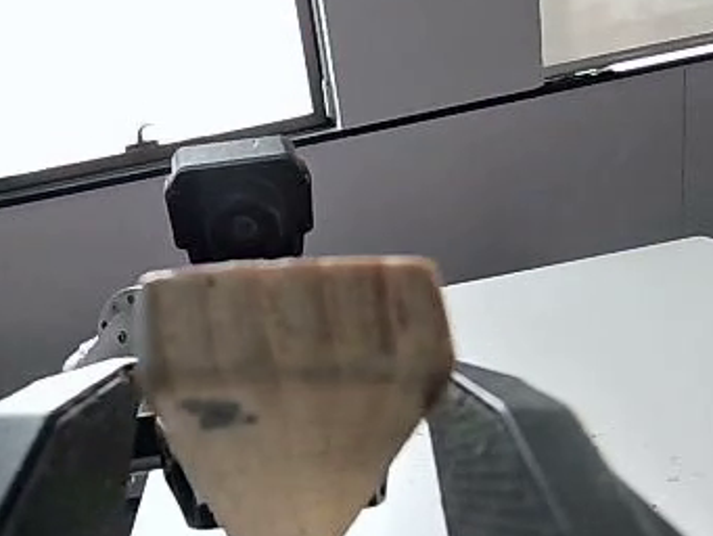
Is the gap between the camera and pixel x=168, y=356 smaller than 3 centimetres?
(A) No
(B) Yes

A

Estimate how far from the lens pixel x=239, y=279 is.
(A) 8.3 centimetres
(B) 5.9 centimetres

A

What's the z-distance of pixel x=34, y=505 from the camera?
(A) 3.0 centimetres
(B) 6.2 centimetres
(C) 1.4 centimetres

B

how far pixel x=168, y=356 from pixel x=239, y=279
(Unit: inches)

0.5 inches

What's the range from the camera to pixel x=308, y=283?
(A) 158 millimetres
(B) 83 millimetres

B

